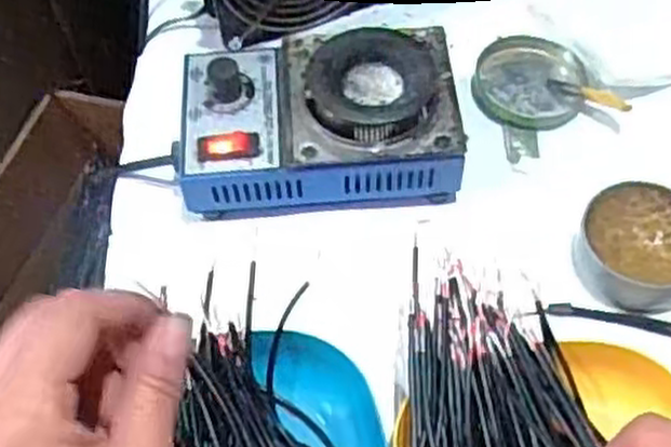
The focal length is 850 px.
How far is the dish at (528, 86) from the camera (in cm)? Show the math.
Endpoints: (471, 83), (588, 83)
Actual size ~ 7.1 cm
Size in pixels = 588 - 471 = 117 px
Distance from the camera = focal length * actual size / size in pixels = 850 * 7.1 / 117 = 51.6 cm
